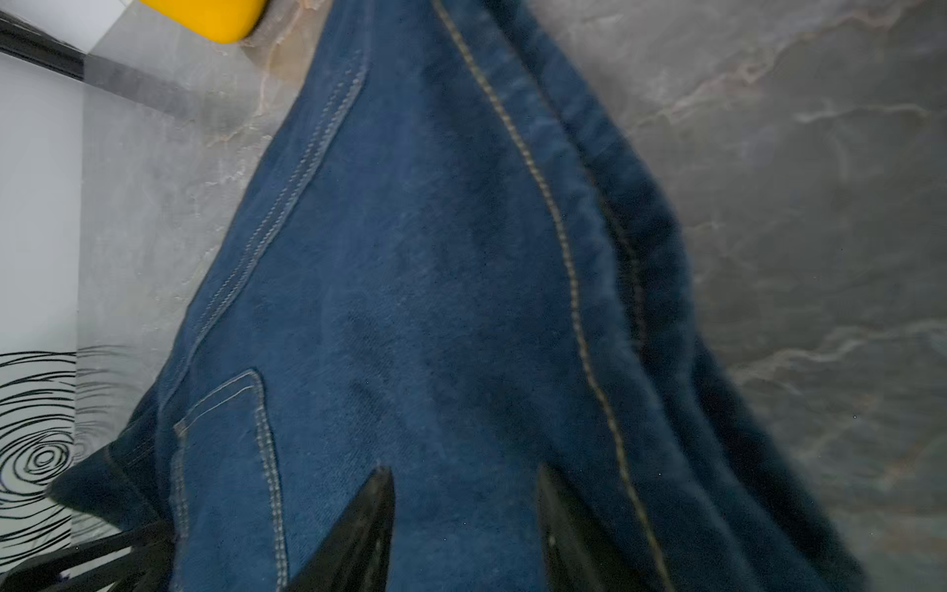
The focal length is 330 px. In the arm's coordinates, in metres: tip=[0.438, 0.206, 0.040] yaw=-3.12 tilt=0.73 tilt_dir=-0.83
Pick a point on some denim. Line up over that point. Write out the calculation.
Denim: at (439, 319)
Spot straight below the gripper: (494, 460)
Offset right in the image ≈ -0.018 m
Offset up in the image ≈ 0.043 m
Image right, in the arm's axes = (cos(yaw), sin(yaw)) = (cos(-3.12), sin(-3.12)) = (-1.000, -0.022)
Image up, in the arm's axes = (-sin(yaw), cos(yaw)) = (0.022, -1.000)
Move = offset right × image right + offset up × image up = -0.018 × (-1.000, -0.022) + 0.043 × (0.022, -1.000) = (0.019, -0.043) m
Target = tip + move = (0.438, 0.206) + (0.019, -0.043) = (0.457, 0.163) m
Distance to move = √(0.019² + (-0.043)²) = 0.047 m
Lined up before moving (within 0.02 m)? 0.047 ≥ 0.02, so no
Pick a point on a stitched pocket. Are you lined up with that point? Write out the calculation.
Stitched pocket: at (225, 477)
Spot straight below the gripper: (494, 460)
Offset right in the image ≈ -0.176 m
Offset up in the image ≈ -0.046 m
Image right, in the arm's axes = (cos(yaw), sin(yaw)) = (cos(-3.12), sin(-3.12)) = (-1.000, -0.022)
Image up, in the arm's axes = (-sin(yaw), cos(yaw)) = (0.022, -1.000)
Move = offset right × image right + offset up × image up = -0.176 × (-1.000, -0.022) + (-0.046) × (0.022, -1.000) = (0.175, 0.050) m
Target = tip + move = (0.438, 0.206) + (0.175, 0.050) = (0.613, 0.256) m
Distance to move = √(0.175² + 0.050²) = 0.182 m
Lined up (within 0.02 m)? 0.182 ≥ 0.02, so no
